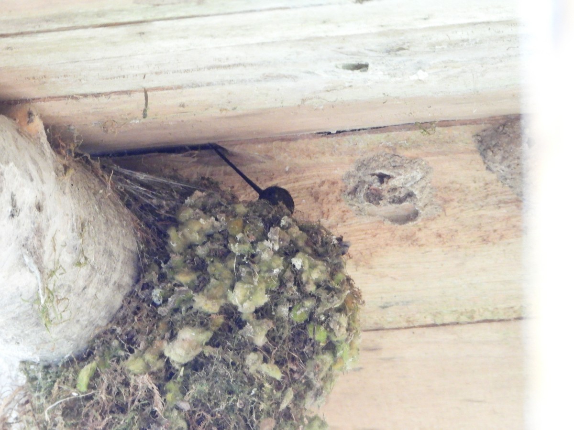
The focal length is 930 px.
Q: What is the true length of the thin black protrusion, not its size in pixels? Roughly is fine.
A: about 6 centimetres
Q: From where this photo was taken, how far away is the thin black protrusion? Roughly is fine.
A: about 50 centimetres
